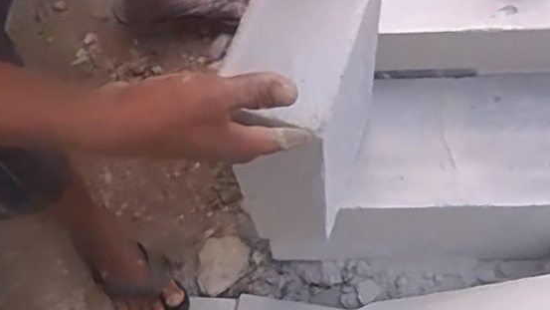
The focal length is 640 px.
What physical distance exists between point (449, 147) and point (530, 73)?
17.1 cm

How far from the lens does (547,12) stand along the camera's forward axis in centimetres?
80.5

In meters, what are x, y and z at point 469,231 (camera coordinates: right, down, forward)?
(0.324, 0.128, 1.039)

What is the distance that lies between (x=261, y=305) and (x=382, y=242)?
0.722ft

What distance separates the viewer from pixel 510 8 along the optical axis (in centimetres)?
81.5

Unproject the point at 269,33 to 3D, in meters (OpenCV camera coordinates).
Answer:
(-0.004, -0.106, 0.569)

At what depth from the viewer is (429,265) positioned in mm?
985

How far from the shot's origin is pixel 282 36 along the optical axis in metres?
0.564

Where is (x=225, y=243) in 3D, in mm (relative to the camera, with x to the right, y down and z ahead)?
(-86, 156, 1112)

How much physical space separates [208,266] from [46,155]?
0.419 m

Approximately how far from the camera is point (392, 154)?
86.8 centimetres

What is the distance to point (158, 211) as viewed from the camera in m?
1.172

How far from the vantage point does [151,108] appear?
1.350ft

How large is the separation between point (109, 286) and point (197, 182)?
0.788 feet

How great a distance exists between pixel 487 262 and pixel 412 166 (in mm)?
260

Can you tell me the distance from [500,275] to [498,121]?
10.07 inches

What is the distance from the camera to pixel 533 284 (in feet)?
2.837

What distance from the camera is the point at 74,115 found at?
0.395m
